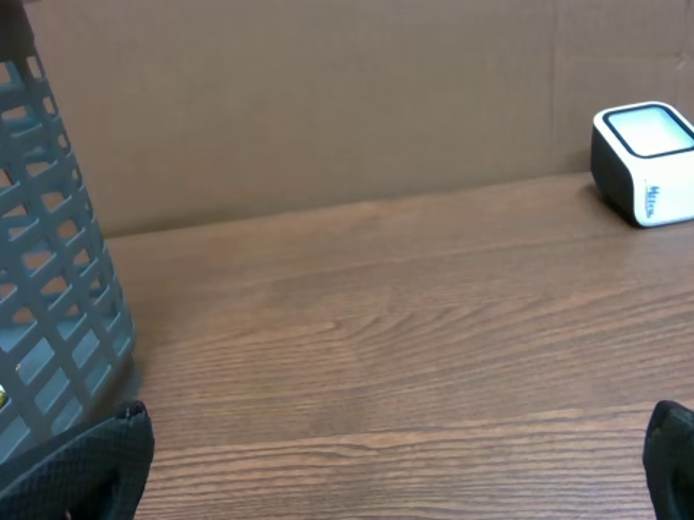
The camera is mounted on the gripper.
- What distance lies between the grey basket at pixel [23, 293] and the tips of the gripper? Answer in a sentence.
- Measured at the fingertips, my distance to the grey basket is 25.1 cm.
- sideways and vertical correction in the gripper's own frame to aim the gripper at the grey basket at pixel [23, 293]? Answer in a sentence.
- The alignment correction needed for the grey basket at pixel [23, 293] in the end effector's frame is 19.8 cm left and 5.4 cm down.
